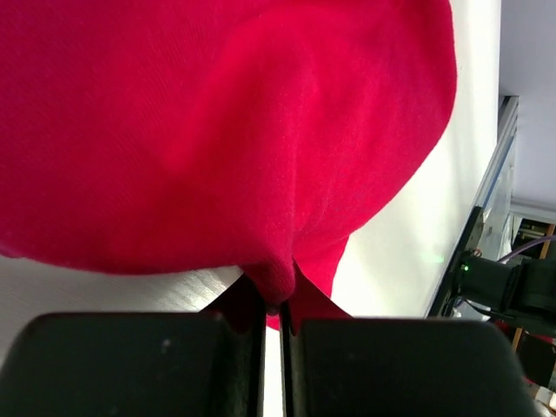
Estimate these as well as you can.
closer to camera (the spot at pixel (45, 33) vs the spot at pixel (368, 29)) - the spot at pixel (45, 33)
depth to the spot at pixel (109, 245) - 9.7 centimeters
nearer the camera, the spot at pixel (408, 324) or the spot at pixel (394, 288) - the spot at pixel (408, 324)
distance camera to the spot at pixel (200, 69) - 10.9 centimeters
